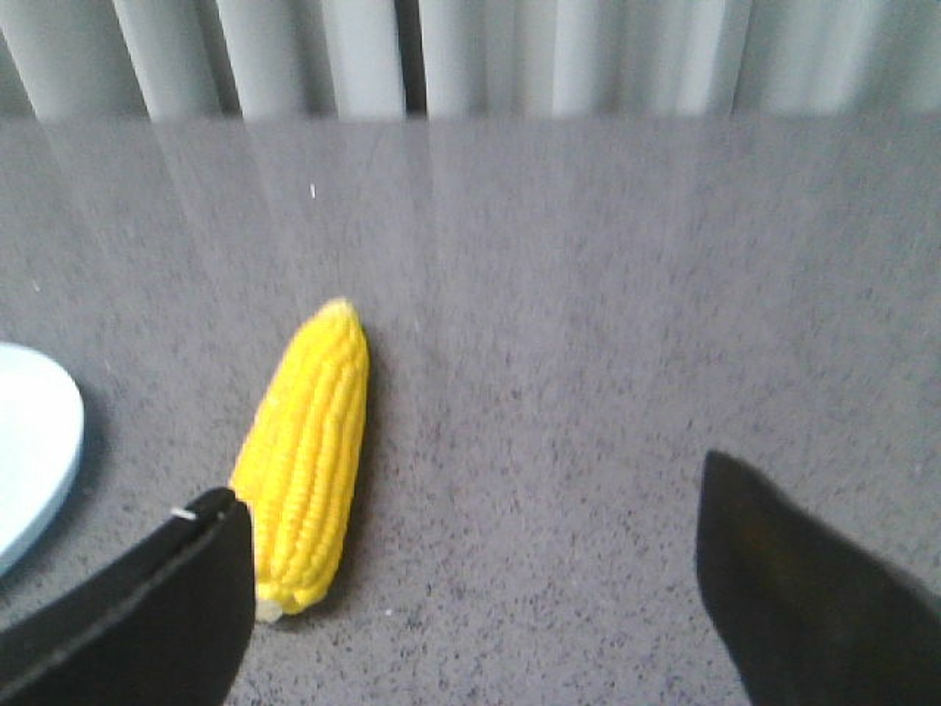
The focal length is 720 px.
What lateral offset do the fingertips have to make up to be aligned with the corn?
1) left: 7.3 cm 2) right: 7.3 cm
Answer:
1)
Gripper needs to go left or right to reach the plate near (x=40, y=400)?
1) left 2) right
Answer:
1)
How far in the gripper's pointing direction does the plate lie beyond the fingertips?
1) 11.1 cm 2) 23.9 cm
Answer:
2)
Measured only along the gripper's pointing direction, how far away from the fingertips is the corn?
1) 132.6 cm 2) 66.0 cm 3) 16.3 cm 4) 32.8 cm
Answer:
3)
